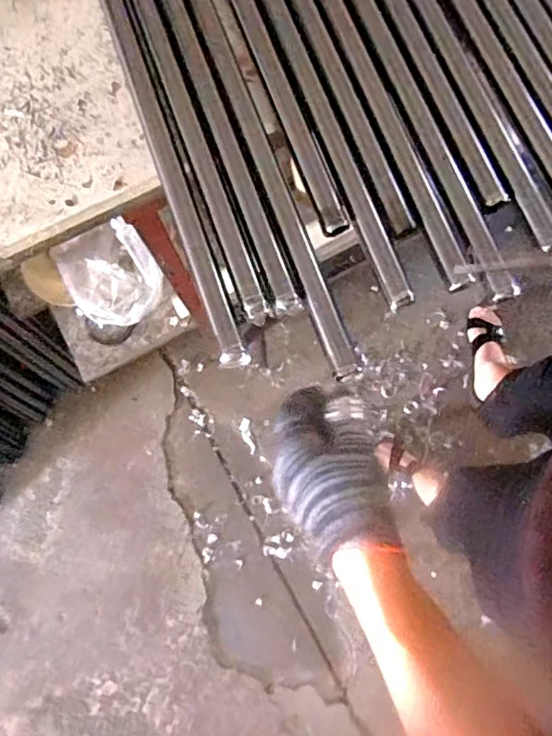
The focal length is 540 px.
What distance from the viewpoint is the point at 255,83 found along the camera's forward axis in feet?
1.603

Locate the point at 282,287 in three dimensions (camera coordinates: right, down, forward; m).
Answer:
(0.003, -0.069, 0.442)

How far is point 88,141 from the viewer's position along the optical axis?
19.20 inches

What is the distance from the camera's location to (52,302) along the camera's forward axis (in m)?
1.029

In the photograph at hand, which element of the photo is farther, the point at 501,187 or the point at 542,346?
the point at 542,346

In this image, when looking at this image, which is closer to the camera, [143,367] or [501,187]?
[501,187]

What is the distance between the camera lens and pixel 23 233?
1.538 feet

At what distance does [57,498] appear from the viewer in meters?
1.239

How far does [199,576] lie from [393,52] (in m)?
1.086

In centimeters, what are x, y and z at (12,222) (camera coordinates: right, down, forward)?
(-24.2, -13.5, 47.3)

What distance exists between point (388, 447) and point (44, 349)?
31.30 inches

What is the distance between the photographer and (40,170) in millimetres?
483

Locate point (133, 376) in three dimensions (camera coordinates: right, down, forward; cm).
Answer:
(-34.9, 1.5, 128.1)

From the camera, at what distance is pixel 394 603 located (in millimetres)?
325

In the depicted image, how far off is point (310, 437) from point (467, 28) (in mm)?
411

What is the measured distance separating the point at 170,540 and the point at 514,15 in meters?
1.121

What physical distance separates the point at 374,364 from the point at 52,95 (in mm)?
953

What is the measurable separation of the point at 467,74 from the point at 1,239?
447 millimetres

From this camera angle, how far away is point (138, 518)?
4.023 feet

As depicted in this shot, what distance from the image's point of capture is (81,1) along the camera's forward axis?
513 millimetres
